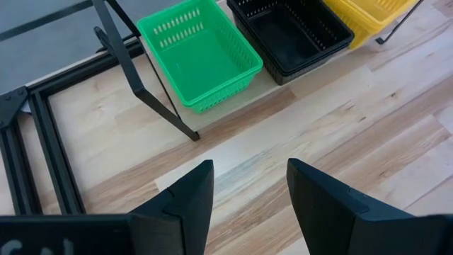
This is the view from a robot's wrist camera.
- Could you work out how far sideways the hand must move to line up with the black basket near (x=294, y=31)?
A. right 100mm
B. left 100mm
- A
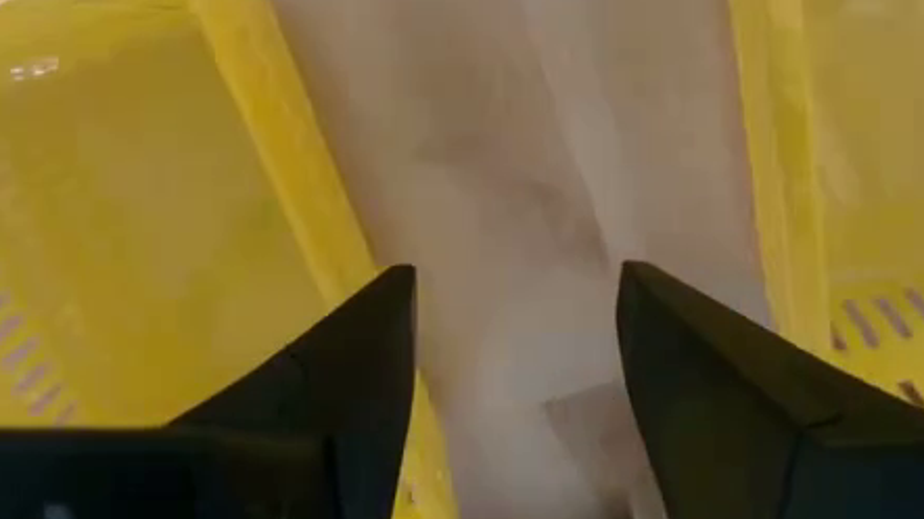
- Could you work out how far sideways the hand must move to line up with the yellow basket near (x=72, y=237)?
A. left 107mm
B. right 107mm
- A
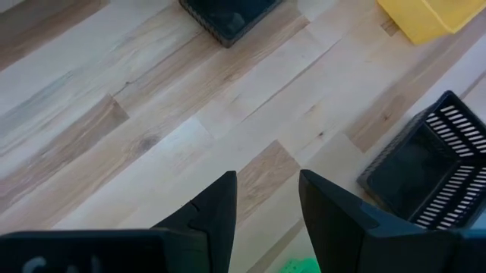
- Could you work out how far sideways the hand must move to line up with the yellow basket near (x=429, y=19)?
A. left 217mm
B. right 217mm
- B
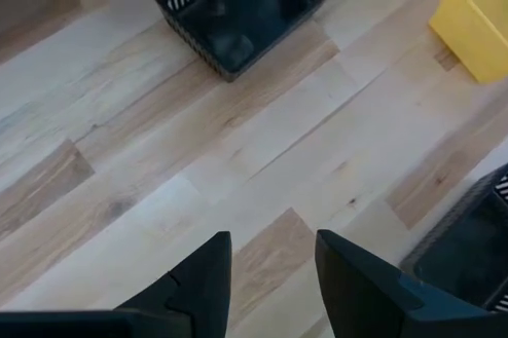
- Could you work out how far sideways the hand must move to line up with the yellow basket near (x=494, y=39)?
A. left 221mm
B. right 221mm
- B
